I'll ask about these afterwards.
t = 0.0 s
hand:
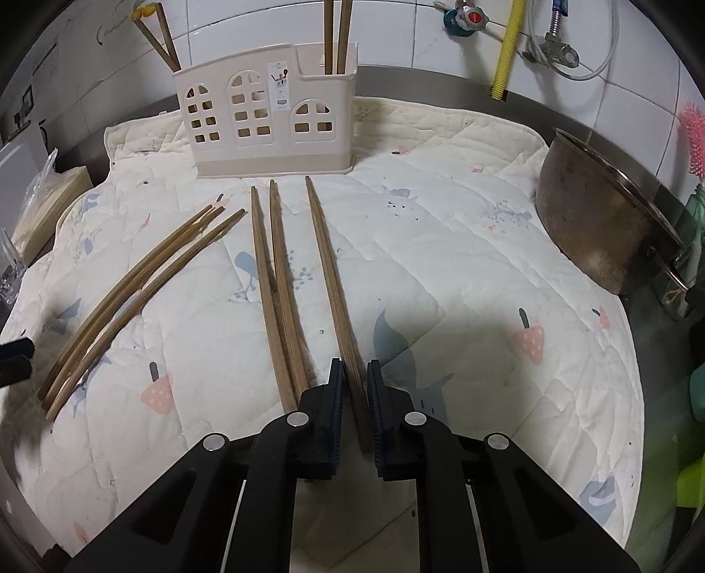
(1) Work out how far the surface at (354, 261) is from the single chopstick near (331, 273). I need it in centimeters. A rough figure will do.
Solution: about 2 cm
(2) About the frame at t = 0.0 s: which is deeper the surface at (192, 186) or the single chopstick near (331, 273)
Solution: the surface at (192, 186)
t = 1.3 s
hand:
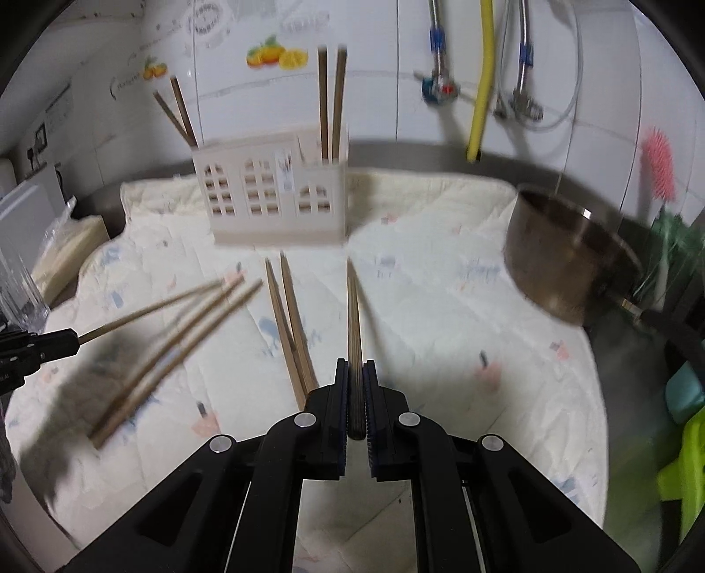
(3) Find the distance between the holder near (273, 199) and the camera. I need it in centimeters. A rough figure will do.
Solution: about 29 cm
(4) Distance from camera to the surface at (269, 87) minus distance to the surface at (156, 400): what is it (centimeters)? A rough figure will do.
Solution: about 14 cm
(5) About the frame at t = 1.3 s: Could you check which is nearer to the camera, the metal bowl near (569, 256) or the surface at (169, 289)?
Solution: the metal bowl near (569, 256)
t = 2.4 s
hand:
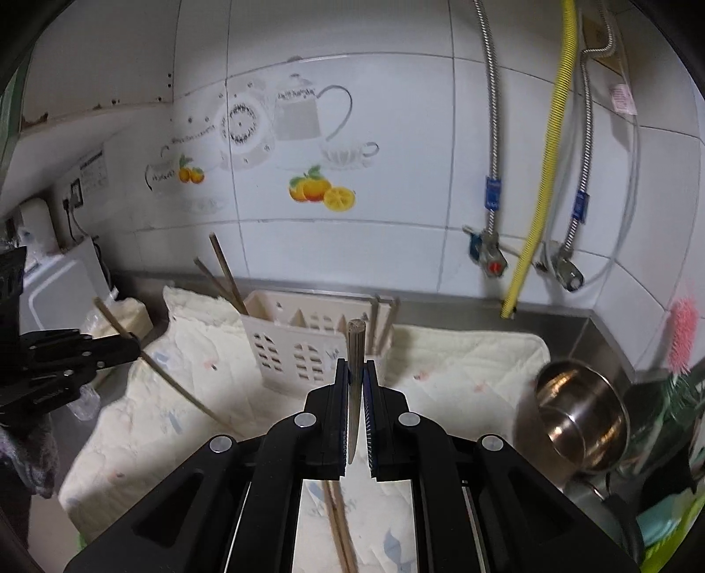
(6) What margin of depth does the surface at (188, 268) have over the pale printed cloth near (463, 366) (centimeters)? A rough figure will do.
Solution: about 8 cm
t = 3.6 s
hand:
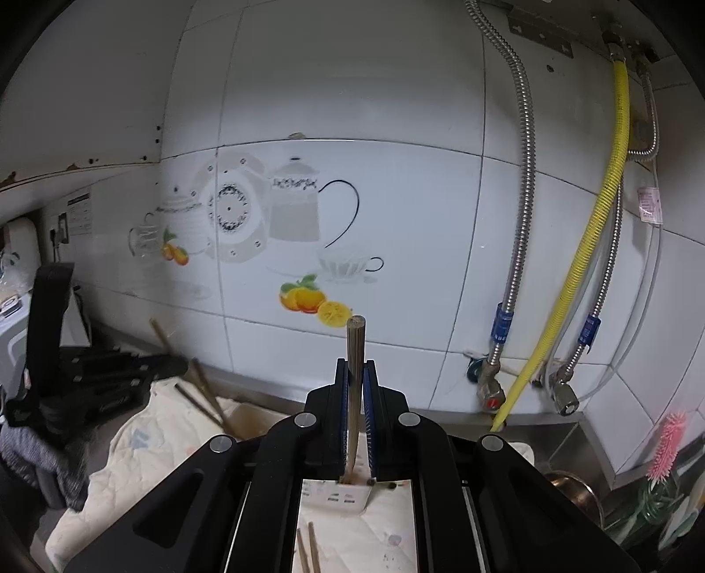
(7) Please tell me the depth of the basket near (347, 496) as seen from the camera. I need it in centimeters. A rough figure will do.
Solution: about 28 cm
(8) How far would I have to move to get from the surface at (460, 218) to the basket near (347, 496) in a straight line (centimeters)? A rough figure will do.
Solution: about 36 cm
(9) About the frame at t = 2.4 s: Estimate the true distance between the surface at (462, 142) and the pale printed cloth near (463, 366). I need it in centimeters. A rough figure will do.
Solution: about 34 cm
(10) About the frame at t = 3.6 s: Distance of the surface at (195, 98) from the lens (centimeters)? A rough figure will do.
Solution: about 26 cm
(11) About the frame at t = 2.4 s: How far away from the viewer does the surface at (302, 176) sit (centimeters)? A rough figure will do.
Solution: about 36 cm
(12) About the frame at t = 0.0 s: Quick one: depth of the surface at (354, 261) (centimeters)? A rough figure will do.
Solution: about 18 cm
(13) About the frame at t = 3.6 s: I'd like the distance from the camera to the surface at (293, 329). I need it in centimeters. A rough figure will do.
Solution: about 37 cm
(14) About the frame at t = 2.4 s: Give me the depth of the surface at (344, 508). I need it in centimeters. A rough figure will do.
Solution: about 24 cm
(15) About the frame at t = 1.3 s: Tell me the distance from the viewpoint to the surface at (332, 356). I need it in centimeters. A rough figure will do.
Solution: about 21 cm
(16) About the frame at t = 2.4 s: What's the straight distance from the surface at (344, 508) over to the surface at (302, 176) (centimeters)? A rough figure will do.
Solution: about 44 cm
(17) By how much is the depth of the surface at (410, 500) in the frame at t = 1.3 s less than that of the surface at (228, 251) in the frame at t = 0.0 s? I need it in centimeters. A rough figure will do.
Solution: 6 cm
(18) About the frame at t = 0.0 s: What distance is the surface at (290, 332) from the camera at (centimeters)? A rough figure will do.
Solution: about 14 cm
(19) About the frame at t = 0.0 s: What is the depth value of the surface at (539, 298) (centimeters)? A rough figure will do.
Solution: about 16 cm
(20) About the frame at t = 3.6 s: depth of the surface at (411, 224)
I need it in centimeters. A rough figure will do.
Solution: about 29 cm
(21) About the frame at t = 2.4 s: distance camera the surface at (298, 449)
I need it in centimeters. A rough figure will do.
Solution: about 7 cm
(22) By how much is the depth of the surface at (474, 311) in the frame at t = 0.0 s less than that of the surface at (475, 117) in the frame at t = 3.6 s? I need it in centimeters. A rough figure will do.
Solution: 8 cm
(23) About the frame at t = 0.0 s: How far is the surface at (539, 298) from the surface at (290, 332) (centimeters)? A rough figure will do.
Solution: about 17 cm
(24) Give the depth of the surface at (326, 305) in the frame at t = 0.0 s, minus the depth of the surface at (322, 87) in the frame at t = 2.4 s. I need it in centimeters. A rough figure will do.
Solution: -13 cm
